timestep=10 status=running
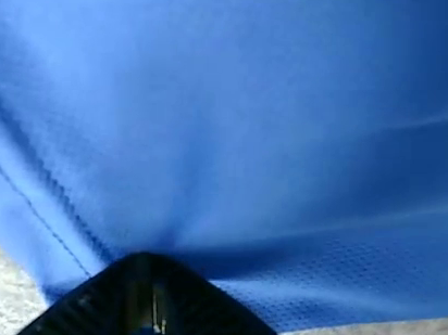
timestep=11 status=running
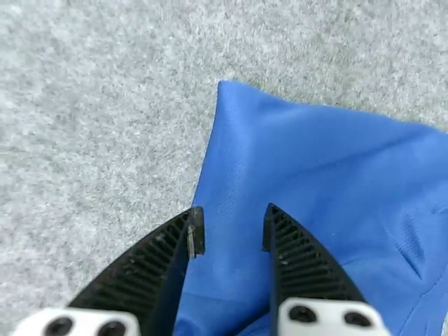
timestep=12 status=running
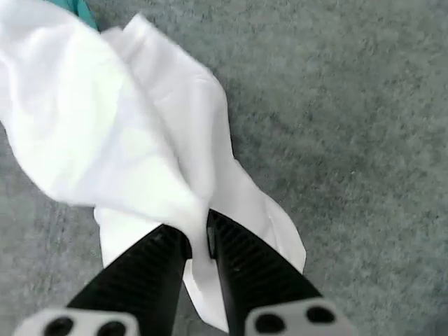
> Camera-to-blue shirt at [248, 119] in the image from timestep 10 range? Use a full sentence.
Measured from the camera, the blue shirt at [248, 119] in the image from timestep 10 is 0.095 meters away.
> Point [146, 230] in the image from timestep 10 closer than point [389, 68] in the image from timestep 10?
No.
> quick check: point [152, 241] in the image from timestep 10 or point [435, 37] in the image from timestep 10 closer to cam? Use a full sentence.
Weighing point [152, 241] in the image from timestep 10 against point [435, 37] in the image from timestep 10 for camera distance, the nearer is point [435, 37] in the image from timestep 10.
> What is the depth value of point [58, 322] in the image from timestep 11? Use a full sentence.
In camera coordinates, point [58, 322] in the image from timestep 11 has a depth of 0.071 meters.
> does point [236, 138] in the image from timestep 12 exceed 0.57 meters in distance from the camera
No.
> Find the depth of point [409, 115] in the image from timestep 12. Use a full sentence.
Point [409, 115] in the image from timestep 12 has a depth from the camera of 0.309 meters.
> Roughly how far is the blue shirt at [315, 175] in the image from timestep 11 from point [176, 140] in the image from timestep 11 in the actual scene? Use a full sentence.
Point [176, 140] in the image from timestep 11 lies at a distance from the blue shirt at [315, 175] in the image from timestep 11 of about 0.076 meters.
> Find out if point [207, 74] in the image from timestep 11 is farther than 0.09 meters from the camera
Yes.
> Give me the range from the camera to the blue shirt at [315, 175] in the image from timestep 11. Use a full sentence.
The distance between the camera and the blue shirt at [315, 175] in the image from timestep 11 comes out to 0.170 meters.
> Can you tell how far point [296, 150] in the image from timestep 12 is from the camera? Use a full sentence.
The photo places point [296, 150] in the image from timestep 12 at a depth of 0.298 meters.
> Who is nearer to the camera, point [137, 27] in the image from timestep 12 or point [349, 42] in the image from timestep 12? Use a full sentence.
Looking at point [137, 27] in the image from timestep 12 and point [349, 42] in the image from timestep 12, the camera sits closer to point [137, 27] in the image from timestep 12.
